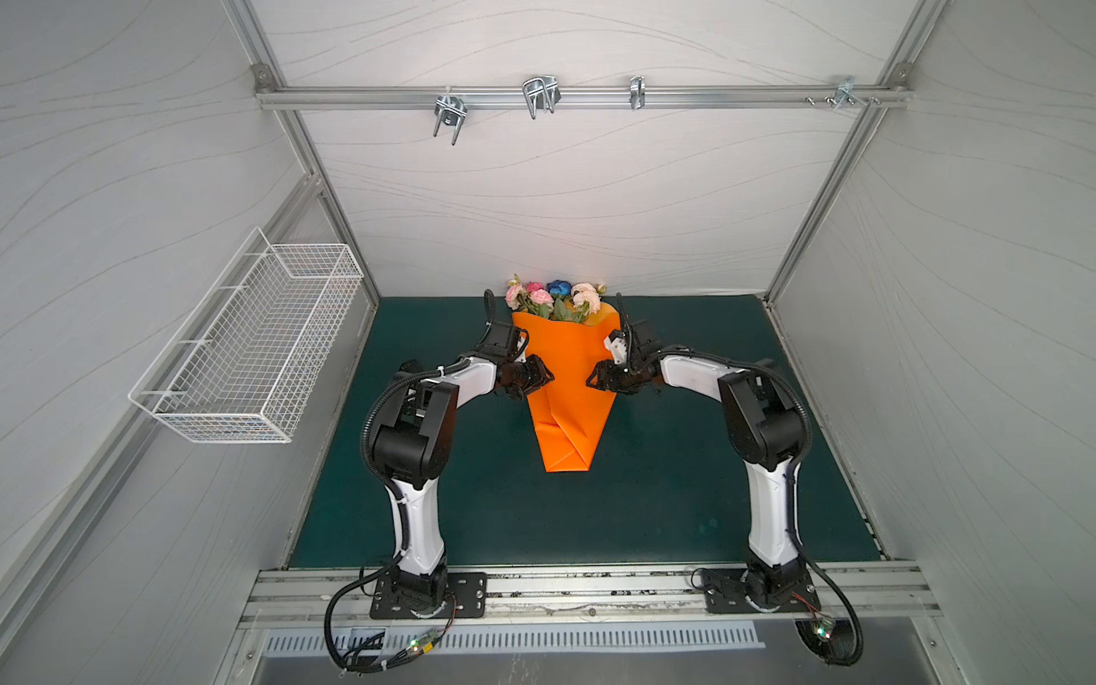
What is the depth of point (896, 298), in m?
0.828
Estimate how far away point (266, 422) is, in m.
0.558
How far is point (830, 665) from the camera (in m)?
0.690
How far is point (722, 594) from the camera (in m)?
0.749
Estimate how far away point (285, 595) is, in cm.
76.6
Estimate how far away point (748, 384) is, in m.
0.618
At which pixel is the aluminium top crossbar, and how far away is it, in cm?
(269, 98), 79.1 cm
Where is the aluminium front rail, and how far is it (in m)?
(276, 596), 0.763 m
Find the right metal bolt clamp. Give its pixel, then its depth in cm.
(844, 92), 78.4 cm
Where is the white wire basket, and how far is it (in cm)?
(248, 364), 69.6 cm
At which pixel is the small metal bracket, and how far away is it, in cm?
(636, 96), 80.1 cm
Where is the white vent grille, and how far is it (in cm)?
(422, 641), 69.4 cm
